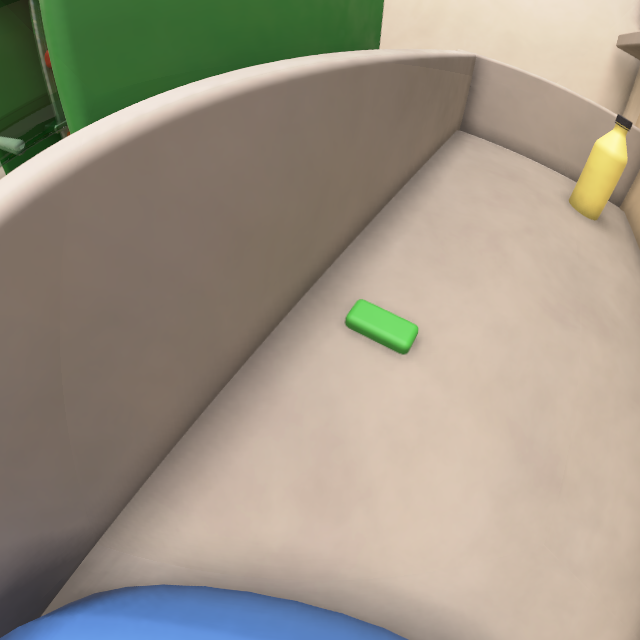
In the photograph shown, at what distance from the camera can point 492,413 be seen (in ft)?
0.780

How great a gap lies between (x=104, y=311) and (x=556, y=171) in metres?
0.906

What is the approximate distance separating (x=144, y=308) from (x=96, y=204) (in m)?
0.058

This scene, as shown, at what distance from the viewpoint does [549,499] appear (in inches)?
7.45

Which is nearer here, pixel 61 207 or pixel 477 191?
pixel 61 207

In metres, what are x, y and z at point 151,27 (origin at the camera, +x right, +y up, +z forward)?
(-0.100, 0.173, 0.123)

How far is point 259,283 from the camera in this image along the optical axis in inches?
8.94

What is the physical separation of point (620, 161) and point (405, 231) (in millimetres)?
450

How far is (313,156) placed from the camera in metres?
0.209

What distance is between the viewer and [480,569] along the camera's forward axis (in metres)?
0.163

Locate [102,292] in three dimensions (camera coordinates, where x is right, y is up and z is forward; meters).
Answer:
(-0.089, 0.011, 0.115)

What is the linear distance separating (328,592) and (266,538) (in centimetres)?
5.4

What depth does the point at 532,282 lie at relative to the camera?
0.337 m

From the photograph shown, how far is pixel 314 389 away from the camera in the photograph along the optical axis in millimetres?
250

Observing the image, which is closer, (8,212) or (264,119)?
(8,212)

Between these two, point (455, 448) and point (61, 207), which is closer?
point (61, 207)

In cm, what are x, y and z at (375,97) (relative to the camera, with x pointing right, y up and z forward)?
(4.8, 19.4, 24.1)

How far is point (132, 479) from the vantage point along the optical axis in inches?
7.09

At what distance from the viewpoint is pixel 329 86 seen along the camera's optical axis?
180 mm

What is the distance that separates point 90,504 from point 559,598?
333 millimetres

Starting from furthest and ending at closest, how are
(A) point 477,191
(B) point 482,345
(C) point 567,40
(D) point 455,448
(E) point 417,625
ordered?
(C) point 567,40 → (A) point 477,191 → (B) point 482,345 → (D) point 455,448 → (E) point 417,625

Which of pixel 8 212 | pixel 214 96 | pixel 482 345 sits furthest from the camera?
pixel 482 345

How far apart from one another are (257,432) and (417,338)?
0.511 feet
